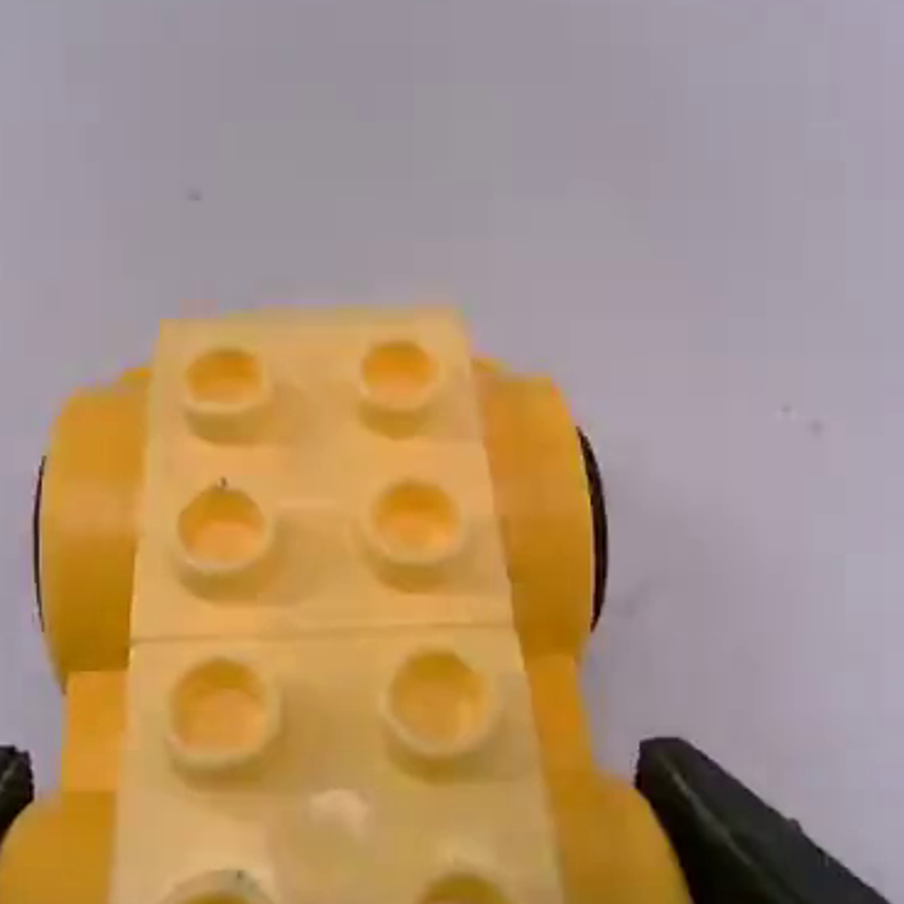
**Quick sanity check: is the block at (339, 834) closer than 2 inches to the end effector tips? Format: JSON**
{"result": true}

